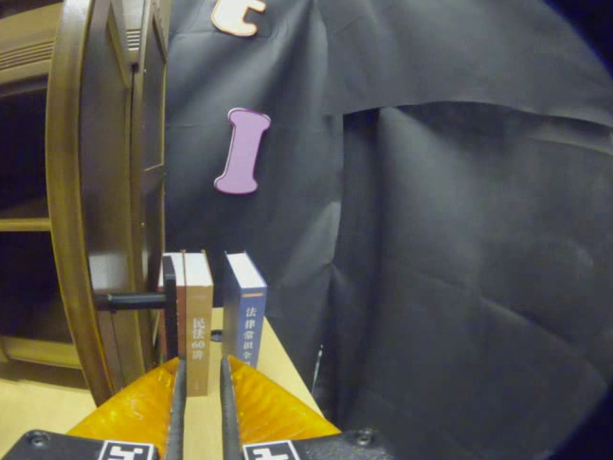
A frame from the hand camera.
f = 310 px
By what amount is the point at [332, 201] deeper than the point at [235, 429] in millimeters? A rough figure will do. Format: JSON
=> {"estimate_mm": 1073}
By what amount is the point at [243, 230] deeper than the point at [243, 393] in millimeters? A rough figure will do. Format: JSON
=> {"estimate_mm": 972}
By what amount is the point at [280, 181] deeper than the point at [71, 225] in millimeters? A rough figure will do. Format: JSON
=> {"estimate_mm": 962}
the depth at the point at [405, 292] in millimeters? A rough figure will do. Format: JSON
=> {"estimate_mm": 732}
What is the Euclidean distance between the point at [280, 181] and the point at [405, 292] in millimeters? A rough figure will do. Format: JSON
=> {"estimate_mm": 606}
